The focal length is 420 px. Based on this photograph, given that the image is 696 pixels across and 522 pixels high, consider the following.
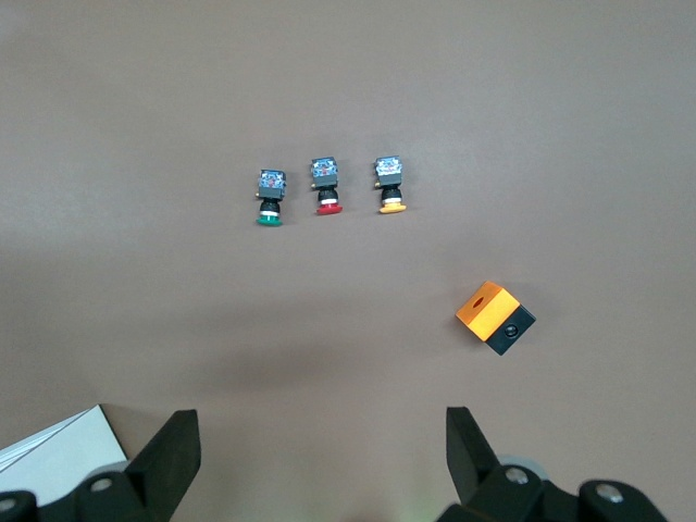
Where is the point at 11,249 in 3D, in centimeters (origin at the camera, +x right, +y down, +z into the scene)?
(-53.3, -2.1, 65.4)

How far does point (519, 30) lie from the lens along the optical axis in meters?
0.60

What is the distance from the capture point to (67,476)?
566mm

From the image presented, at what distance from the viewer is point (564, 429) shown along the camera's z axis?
0.67m

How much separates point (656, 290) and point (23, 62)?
40.01 inches

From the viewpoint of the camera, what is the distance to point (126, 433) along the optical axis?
26.83 inches

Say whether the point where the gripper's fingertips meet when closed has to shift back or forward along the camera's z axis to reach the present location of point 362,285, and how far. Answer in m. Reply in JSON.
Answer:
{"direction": "forward", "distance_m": 0.484}

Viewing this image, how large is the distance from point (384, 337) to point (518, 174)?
1.045 ft

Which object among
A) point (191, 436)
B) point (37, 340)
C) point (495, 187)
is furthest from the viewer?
point (37, 340)

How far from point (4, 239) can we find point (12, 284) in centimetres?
7.1

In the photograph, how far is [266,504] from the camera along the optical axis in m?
0.69

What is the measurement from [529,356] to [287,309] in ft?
1.26

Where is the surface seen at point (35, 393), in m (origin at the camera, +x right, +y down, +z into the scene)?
(-0.512, 0.212, 0.677)

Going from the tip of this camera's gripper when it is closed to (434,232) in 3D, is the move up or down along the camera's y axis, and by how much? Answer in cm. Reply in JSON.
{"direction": "up", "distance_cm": 10.6}

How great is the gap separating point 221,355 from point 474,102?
0.55 m

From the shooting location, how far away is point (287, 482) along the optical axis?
0.69 m

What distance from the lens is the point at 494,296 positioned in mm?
578

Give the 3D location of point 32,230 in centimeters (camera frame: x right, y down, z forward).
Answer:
(-49.7, -5.1, 65.0)

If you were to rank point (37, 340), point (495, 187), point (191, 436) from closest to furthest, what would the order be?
point (191, 436)
point (495, 187)
point (37, 340)

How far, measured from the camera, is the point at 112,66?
0.62 metres

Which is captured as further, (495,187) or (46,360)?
(46,360)

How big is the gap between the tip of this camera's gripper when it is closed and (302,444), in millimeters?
570

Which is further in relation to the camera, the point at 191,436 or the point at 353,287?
the point at 353,287

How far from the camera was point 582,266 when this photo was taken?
63.7 centimetres

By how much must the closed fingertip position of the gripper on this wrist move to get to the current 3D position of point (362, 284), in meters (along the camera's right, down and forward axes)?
(0.029, -0.026, 0.484)

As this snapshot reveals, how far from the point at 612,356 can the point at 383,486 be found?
0.42m

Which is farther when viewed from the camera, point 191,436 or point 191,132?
point 191,132
